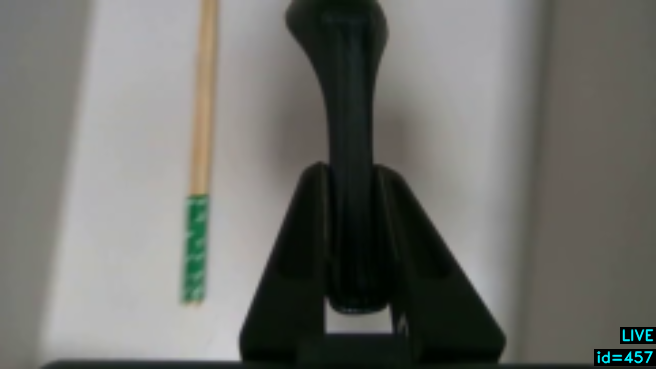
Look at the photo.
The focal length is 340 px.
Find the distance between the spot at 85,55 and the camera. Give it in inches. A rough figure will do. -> ~10 in
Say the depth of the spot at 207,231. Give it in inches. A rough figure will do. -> ~9 in
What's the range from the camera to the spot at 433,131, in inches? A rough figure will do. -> ~9 in
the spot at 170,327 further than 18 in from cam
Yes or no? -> no
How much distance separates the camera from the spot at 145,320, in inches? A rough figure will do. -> ~9 in
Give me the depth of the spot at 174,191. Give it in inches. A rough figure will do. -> ~10 in
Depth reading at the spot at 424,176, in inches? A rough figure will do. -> ~9 in
